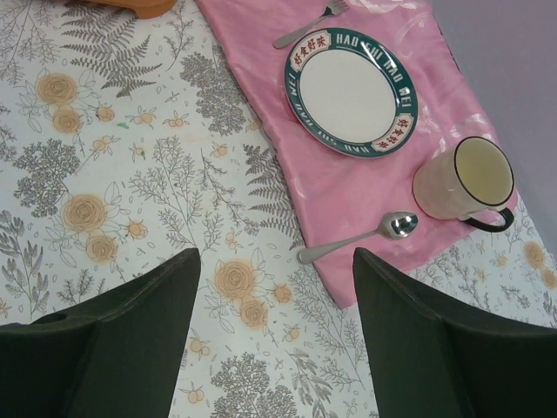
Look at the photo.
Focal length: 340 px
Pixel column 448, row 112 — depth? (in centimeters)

51.3 centimeters.

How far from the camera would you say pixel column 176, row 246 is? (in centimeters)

36.8 centimeters.

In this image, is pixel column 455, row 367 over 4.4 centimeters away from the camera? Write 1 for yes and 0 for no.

1

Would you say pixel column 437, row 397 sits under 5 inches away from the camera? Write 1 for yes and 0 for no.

1

